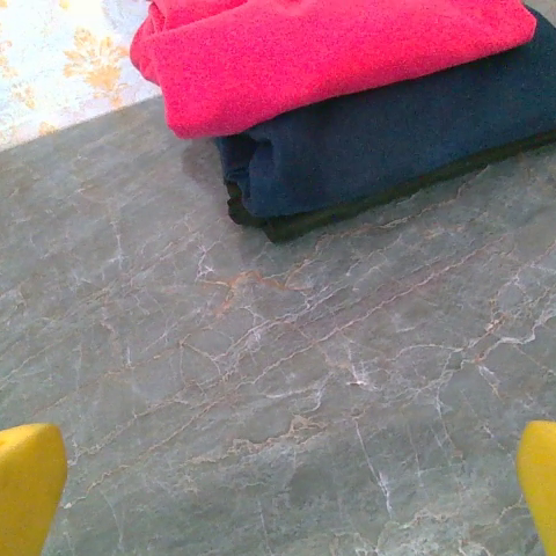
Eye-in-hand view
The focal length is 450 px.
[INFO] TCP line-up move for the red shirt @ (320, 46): 1.2 centimetres to the right, then 7.5 centimetres up.
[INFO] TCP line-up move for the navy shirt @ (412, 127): 5.4 centimetres to the right, then 4.3 centimetres up.
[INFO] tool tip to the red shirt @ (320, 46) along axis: 13.5 centimetres.
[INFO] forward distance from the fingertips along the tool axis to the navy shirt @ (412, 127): 13.9 centimetres.
